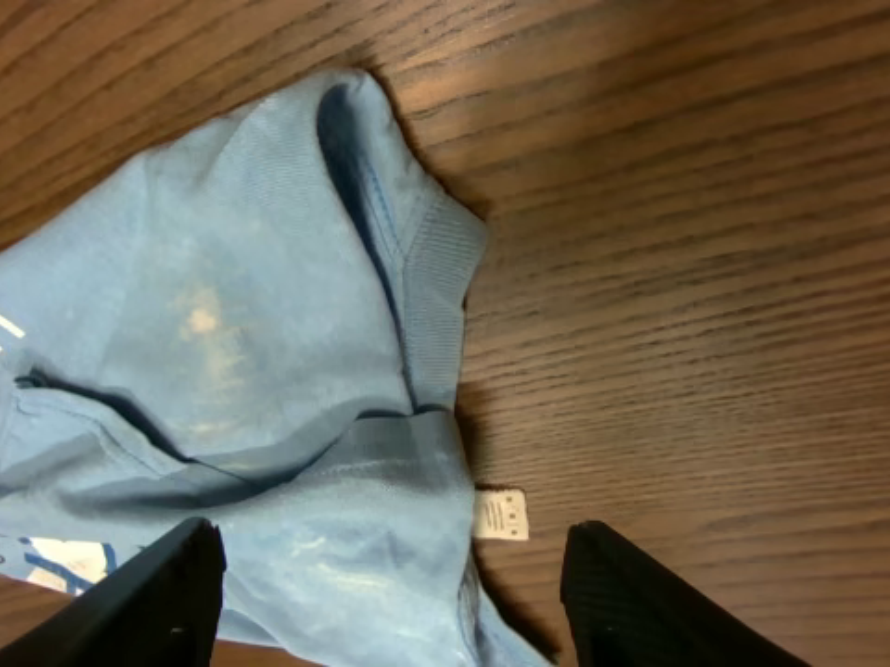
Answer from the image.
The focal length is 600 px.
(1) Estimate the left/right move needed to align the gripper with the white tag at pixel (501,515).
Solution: About 4.0 centimeters to the right, I think.
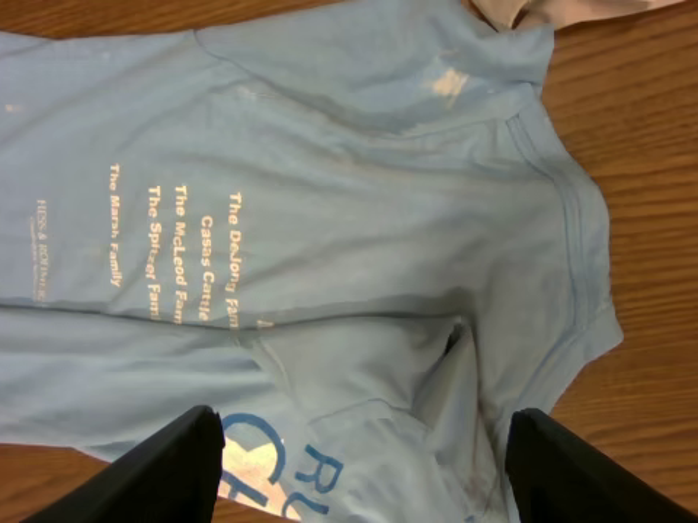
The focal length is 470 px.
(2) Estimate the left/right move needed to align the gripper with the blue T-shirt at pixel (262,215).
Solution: About 6.9 centimeters to the left, I think.
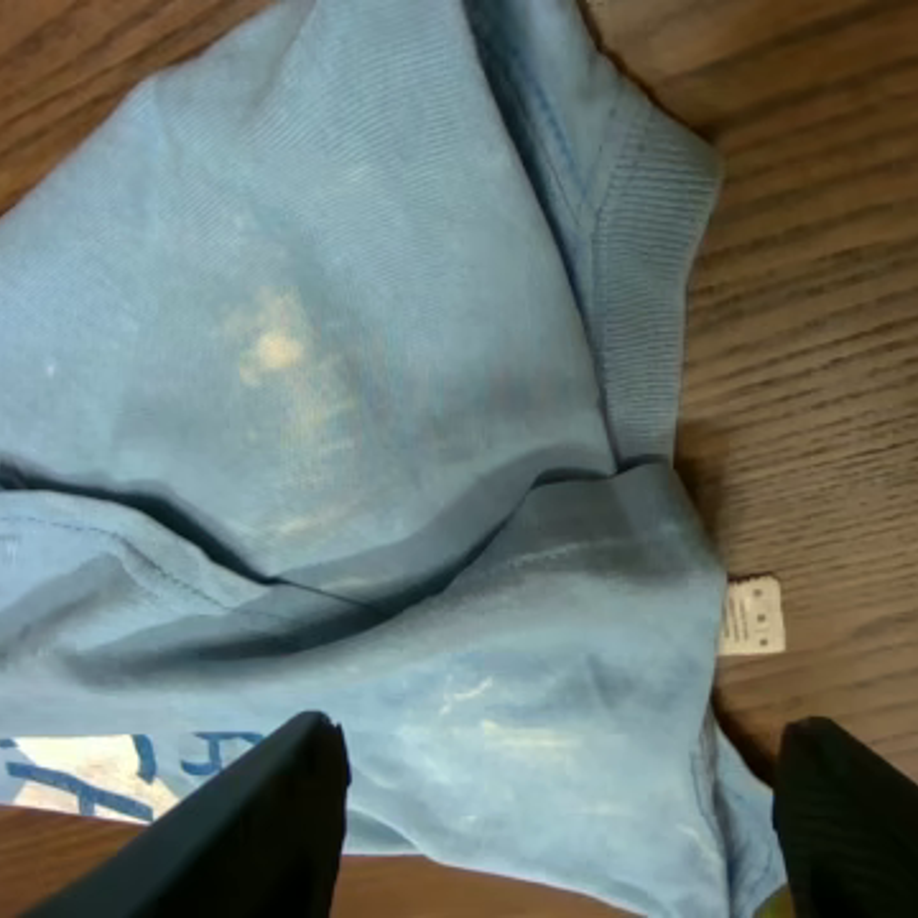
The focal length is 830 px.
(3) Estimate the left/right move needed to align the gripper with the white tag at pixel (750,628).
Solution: About 4.8 centimeters to the right, I think.
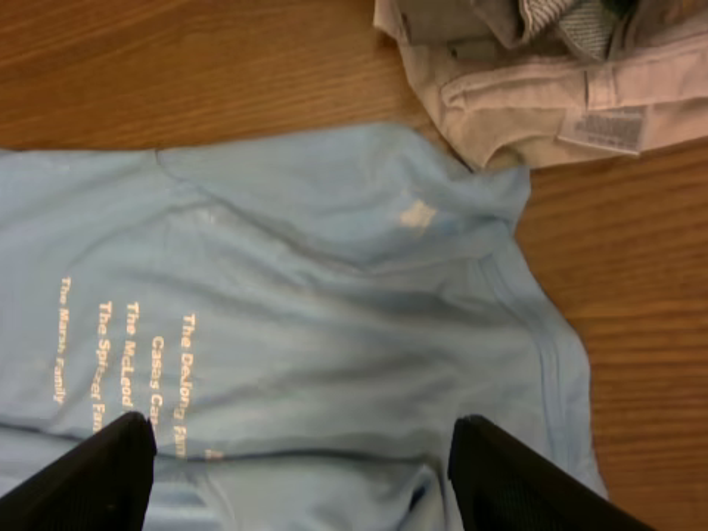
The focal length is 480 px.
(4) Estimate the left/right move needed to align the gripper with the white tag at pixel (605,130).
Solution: About 14.5 centimeters to the right, I think.
